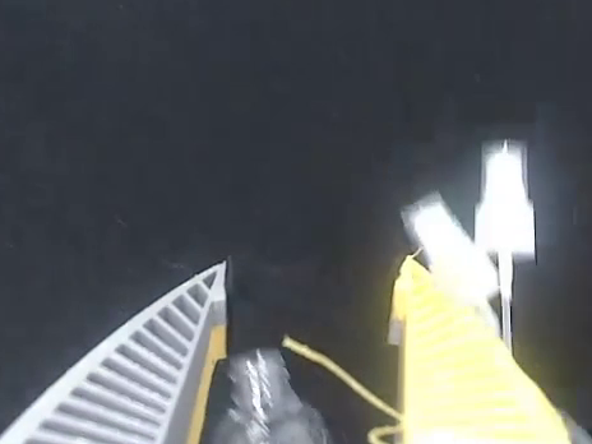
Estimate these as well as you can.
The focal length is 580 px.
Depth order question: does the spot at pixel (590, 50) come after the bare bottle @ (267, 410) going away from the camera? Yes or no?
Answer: yes
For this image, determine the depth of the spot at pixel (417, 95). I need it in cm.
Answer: 23.6 centimeters
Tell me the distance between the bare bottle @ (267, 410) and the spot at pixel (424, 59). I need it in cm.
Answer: 15.1 centimeters
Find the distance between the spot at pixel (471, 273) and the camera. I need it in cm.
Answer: 23.4 centimeters
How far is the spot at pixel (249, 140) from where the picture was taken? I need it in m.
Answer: 0.224 meters
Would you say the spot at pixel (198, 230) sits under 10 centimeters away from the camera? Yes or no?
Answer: no
